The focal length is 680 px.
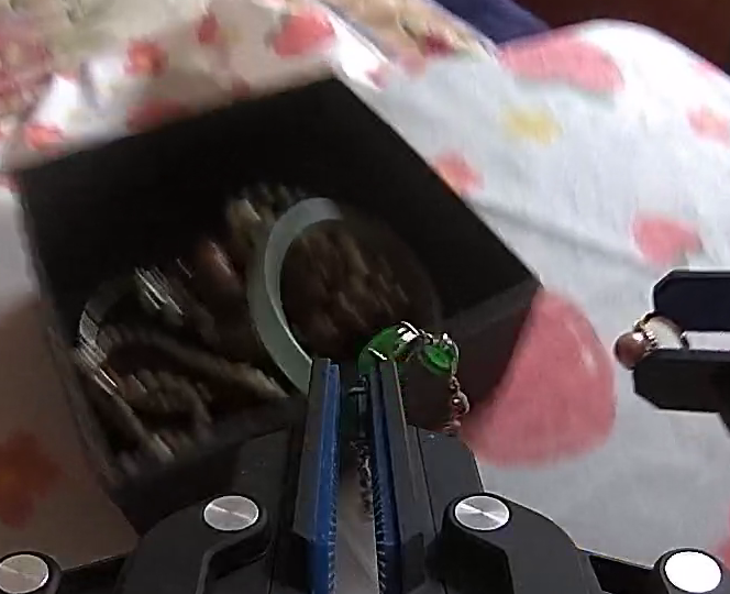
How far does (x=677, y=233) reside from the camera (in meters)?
0.28

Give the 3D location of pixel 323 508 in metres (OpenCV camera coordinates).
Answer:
(-0.005, 0.028, 0.087)

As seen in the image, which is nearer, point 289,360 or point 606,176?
point 289,360

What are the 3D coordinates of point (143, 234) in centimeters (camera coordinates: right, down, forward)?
(-8.3, -2.2, 24.4)

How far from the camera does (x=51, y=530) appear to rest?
0.608 ft

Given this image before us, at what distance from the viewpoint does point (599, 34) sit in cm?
40.5

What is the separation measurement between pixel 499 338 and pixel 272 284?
0.224 feet

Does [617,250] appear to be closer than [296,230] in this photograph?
No

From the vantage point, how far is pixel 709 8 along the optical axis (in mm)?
1152

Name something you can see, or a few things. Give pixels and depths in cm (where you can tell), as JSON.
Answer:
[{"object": "black open box", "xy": [466, 224], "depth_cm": 20.6}, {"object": "pale jade bangle", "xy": [285, 285]}, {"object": "floral quilt", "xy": [136, 15], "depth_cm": 93.7}]

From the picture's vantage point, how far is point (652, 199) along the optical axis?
298mm

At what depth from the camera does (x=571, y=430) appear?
0.22 meters

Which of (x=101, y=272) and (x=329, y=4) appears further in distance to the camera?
(x=329, y=4)

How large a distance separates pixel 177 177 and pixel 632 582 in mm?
209

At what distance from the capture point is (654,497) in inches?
8.02

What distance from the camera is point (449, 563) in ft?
0.26

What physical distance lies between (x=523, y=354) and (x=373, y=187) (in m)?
0.08

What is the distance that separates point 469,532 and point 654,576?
2.4cm
